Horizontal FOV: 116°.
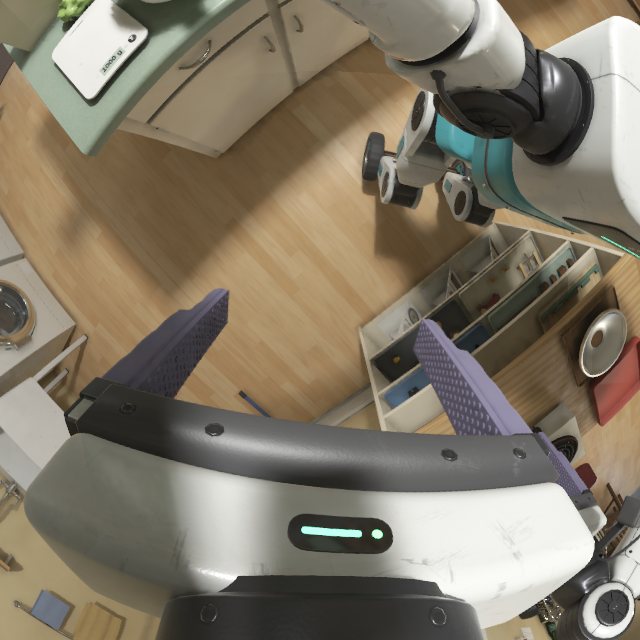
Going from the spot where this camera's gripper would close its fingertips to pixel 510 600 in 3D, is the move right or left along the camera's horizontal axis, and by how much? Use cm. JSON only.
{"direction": "right", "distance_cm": 3.8}

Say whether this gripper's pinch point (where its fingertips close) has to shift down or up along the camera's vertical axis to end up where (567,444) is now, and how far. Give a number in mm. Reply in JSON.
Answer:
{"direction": "down", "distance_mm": 340}

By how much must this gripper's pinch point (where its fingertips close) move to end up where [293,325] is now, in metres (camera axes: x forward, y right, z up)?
(1.332, -0.132, -0.026)

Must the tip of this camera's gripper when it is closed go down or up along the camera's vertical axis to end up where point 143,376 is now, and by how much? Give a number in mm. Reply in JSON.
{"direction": "down", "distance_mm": 20}

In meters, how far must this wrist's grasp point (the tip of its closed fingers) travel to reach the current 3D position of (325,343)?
1.37

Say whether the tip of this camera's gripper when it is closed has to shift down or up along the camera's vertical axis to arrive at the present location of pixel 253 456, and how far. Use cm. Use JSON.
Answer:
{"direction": "down", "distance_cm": 2.9}

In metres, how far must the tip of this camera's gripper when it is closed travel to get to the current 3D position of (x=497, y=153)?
0.36

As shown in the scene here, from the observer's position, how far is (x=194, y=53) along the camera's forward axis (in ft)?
1.54

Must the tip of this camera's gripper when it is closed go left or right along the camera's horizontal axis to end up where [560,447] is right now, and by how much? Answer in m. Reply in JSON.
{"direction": "right", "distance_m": 0.655}

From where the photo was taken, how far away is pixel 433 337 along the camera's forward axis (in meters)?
0.18

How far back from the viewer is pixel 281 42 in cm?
67.5

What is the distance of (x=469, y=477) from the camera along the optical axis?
0.209 feet

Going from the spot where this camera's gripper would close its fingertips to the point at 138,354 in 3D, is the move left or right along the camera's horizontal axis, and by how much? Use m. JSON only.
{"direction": "left", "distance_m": 0.074}

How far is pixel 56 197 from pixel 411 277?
2008 millimetres

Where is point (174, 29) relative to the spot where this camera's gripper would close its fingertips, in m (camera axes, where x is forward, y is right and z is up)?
(0.137, -0.258, 0.510)

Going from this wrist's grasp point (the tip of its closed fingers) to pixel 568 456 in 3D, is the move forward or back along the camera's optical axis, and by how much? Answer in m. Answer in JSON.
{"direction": "forward", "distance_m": 0.445}

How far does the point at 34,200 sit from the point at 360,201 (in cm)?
192.0

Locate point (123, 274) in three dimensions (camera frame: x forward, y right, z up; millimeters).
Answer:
(1447, -1042, 241)

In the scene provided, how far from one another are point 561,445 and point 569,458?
0.10 metres

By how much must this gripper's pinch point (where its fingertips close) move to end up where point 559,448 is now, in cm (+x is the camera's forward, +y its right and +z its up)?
(43.2, 64.9, -34.9)
